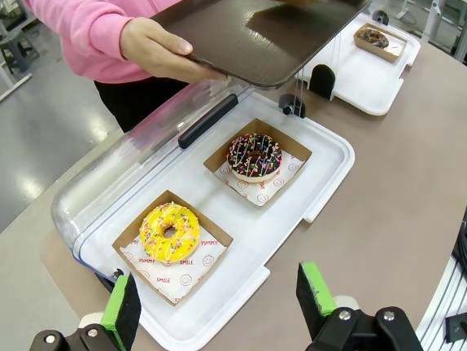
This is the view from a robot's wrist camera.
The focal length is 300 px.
(1) Please check if the sprinkled chocolate donut at (255, 154)'s width goes beyond 4.1 cm.
Solution: yes
(2) Please check if the yellow-iced sprinkled donut at (173, 249)'s width goes beyond 4 cm.
Solution: yes
(3) What's the camera depth reading for the sprinkled chocolate donut at (255, 154)?
Solution: 48.6 cm
(4) What distance separates the brown cardboard tray at (132, 231) from the camera?
Solution: 45.3 cm
